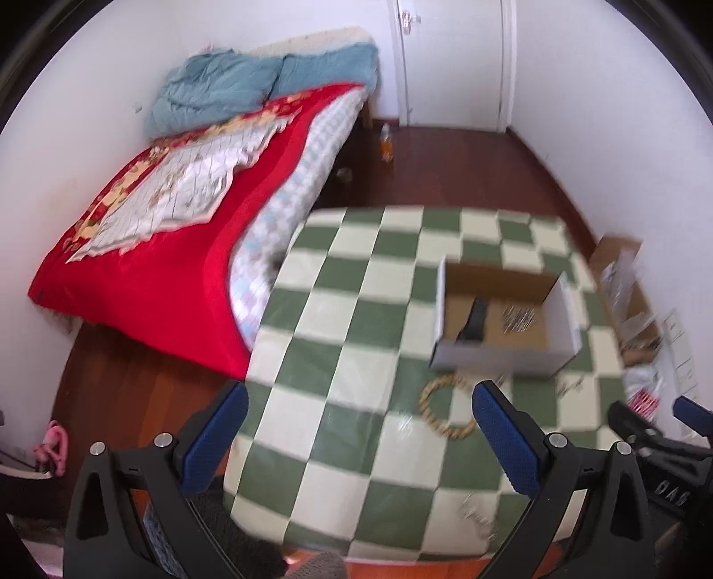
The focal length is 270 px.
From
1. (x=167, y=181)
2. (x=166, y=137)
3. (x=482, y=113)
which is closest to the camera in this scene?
(x=167, y=181)

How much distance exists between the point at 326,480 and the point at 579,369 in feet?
1.183

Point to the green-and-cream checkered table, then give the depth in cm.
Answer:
(339, 321), 37.9 cm

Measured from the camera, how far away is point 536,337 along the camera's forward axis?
0.320 m

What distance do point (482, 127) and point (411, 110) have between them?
629mm

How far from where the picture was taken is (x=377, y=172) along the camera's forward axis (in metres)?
1.447

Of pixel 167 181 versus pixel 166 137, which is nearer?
pixel 167 181

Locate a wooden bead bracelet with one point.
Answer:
(446,408)

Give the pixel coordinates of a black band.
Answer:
(475, 320)

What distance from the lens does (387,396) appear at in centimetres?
30.9

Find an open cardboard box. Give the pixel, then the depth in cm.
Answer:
(499, 356), 27.0 cm

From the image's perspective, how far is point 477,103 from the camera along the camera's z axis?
63.64 inches

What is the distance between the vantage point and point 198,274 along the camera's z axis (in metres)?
0.419

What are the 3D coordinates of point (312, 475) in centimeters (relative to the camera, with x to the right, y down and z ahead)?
(-5.2, 19.7, 26.1)

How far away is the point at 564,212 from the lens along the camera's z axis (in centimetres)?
112.1

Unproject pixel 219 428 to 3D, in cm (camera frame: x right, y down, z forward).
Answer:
(-4.8, 4.4, 7.9)

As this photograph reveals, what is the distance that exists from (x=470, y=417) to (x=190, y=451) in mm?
297

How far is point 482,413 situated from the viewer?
96mm

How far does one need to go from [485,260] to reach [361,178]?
1.200 meters

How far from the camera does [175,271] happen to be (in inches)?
16.91

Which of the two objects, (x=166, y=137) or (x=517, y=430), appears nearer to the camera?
(x=517, y=430)

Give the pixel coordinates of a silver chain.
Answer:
(518, 317)
